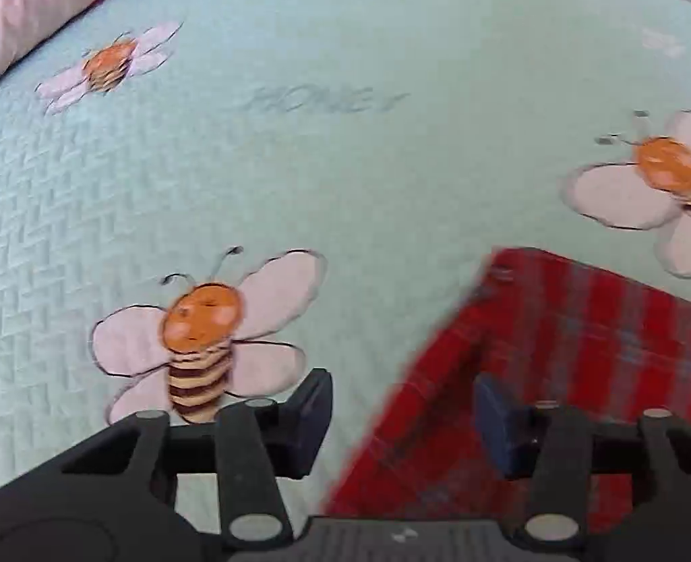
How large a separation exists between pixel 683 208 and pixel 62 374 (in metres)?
0.400

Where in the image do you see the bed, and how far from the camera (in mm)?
(46,171), 376 mm

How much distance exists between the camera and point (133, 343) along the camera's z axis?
0.270 metres

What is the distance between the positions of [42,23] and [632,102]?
0.667 m

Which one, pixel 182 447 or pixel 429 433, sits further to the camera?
pixel 429 433

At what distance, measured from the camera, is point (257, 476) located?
0.071m

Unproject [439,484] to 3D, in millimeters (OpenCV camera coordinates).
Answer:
(33, 74, 171)

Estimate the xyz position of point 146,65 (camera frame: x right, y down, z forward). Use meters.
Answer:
(-0.207, -0.213, 0.449)

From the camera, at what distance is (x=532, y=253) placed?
25.6 cm

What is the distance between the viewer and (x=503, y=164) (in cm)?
30.9

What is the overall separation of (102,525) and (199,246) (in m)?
0.257

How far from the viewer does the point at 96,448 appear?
81 mm

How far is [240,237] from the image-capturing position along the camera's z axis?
0.303 metres

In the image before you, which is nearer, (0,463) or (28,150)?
(0,463)

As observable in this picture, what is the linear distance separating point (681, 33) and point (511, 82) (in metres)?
0.254

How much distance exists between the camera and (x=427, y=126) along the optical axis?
1.112 ft

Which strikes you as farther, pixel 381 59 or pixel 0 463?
pixel 381 59

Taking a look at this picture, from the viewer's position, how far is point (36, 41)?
0.502 metres
